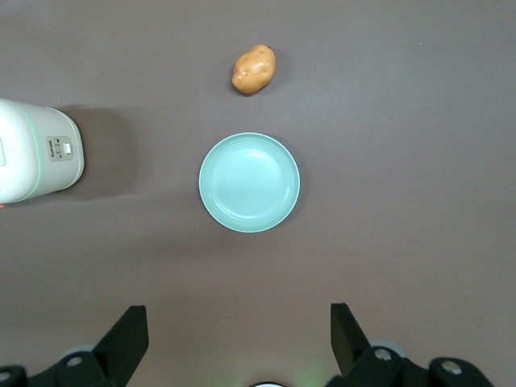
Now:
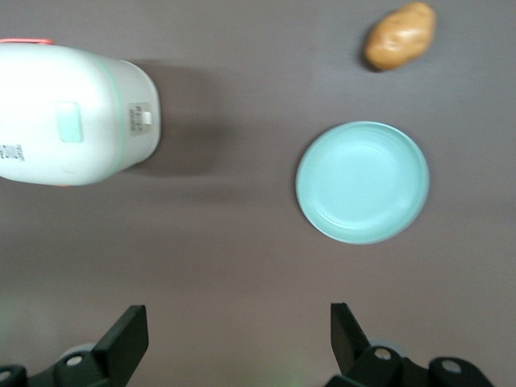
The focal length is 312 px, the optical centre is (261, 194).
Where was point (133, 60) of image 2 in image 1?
[57, 107]
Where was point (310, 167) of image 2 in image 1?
[208, 174]
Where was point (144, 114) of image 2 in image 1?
[64, 145]
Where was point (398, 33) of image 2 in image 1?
[248, 66]
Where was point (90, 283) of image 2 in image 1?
[32, 308]
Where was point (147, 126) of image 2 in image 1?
[68, 155]
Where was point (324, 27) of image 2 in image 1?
[202, 68]
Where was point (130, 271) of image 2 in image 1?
[69, 290]
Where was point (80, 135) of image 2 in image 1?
[3, 159]
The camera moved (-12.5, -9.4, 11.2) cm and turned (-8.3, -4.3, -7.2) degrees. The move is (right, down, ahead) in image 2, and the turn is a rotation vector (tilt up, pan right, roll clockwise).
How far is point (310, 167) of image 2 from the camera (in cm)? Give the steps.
Match in image 1: (208, 174)
Lens distortion: small
Without the rotation = (208, 174) rotated by (8.3, 4.3, 7.2) degrees = (237, 123)
Shift in x = 237 - 310 = -73 px
Pixels from centre = 237 - 261 = -24 px
Depth = (focal length · move right - pixels from centre · move ahead) / shift = (312 · (-12.5) - (-24) · 11.2) / (-73) = (-3900 - (-268.8)) / (-73) = -3631.2 / (-73) = 49.7 cm
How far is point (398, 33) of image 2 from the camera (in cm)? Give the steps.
Match in image 1: (248, 66)
Lens distortion: small
Without the rotation = (248, 66) rotated by (8.3, 4.3, 7.2) degrees = (292, 10)
Shift in x = 292 - 398 = -106 px
Pixels from centre = 292 - 261 = 31 px
Depth = (focal length · move right - pixels from centre · move ahead) / shift = (312 · (-12.5) - 31 · 11.2) / (-106) = (-3900 - 347.2) / (-106) = -4247.2 / (-106) = 40.1 cm
